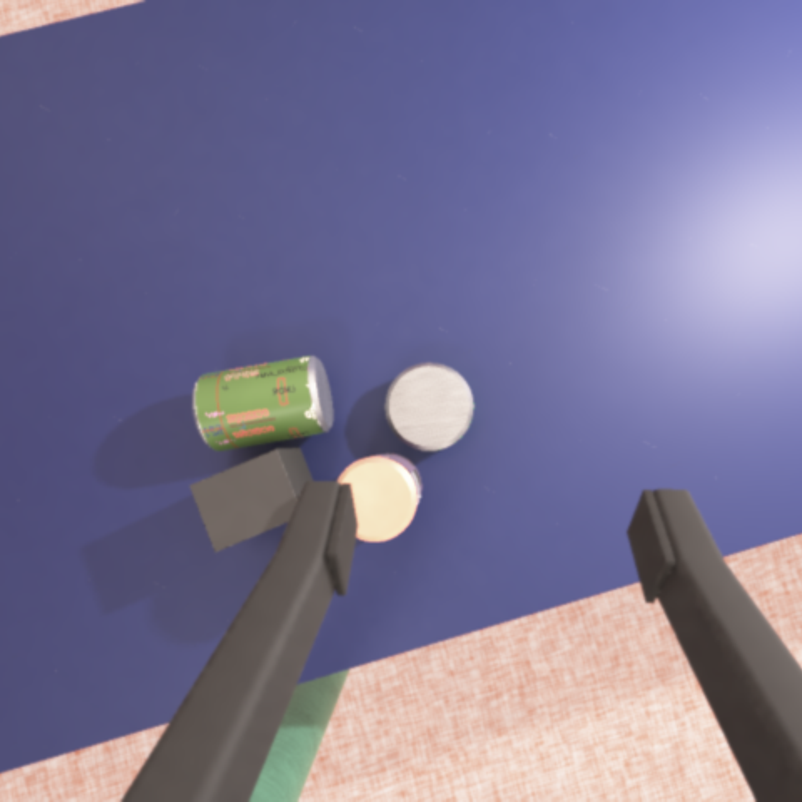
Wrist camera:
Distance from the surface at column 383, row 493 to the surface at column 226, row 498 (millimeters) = 146
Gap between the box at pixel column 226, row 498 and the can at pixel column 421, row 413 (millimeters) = 94
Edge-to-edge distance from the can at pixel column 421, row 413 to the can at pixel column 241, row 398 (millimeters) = 53
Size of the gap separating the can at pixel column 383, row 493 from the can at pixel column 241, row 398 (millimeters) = 45
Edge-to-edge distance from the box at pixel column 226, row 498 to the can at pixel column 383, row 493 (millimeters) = 35
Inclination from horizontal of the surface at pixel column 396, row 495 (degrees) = 0
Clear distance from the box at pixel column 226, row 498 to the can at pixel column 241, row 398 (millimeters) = 9
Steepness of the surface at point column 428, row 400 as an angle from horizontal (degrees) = 0
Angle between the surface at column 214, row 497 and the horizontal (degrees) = 0
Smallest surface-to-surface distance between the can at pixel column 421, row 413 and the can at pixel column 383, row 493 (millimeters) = 13
